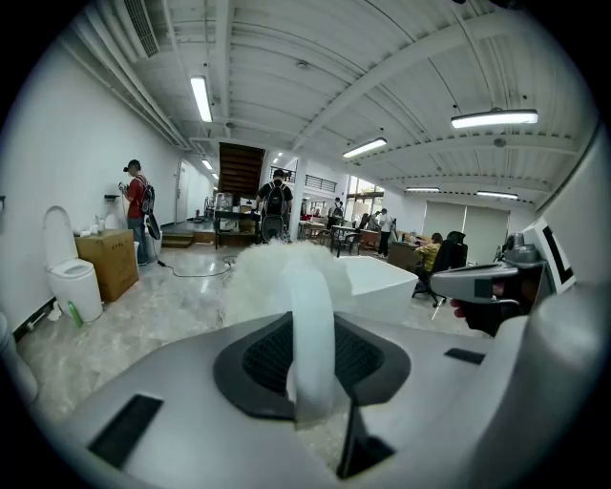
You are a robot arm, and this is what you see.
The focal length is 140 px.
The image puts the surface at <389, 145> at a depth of 2.6m.
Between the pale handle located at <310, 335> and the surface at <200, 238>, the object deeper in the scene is the surface at <200, 238>.
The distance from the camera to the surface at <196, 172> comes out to 4.4m.
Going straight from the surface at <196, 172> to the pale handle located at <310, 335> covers 6.6m.
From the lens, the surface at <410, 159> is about 2.9m away.
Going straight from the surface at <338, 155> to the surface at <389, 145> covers 1.5m.
